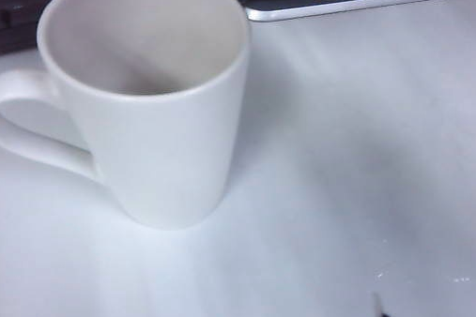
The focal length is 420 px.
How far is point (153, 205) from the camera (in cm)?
22.8
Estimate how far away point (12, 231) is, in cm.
24.9
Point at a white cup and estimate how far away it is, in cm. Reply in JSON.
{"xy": [145, 46], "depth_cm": 22.3}
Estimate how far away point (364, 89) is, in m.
0.336
